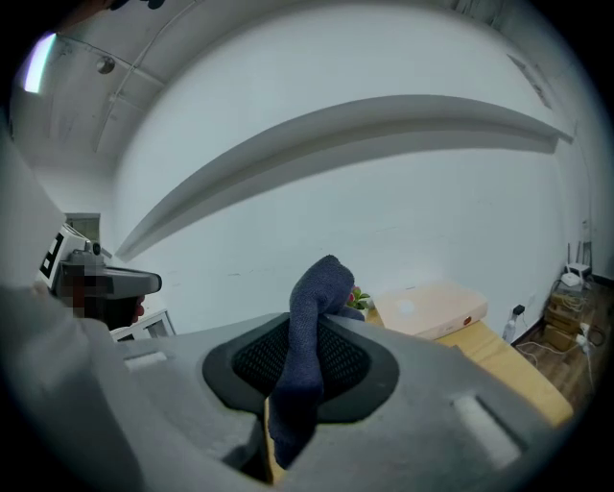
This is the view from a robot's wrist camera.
**the camera and the point at (x=177, y=303) less than 20 inches apart? Write 1 for yes and 0 for no.**
0

**Does the camera see the point at (x=243, y=217) from a shorter distance than the point at (x=360, y=346)? Write 1 for yes and 0 for no.**
0

**Taking depth into account, what's the distance between the point at (x=299, y=258) and the point at (x=177, y=303)?**
42.5 inches

**Kindly provide the distance between the point at (x=191, y=264) and the point at (x=360, y=346).**
40.5 inches

**12 inches: is the point at (x=191, y=264) farther than that from the camera? Write 1 for yes and 0 for no.**
1

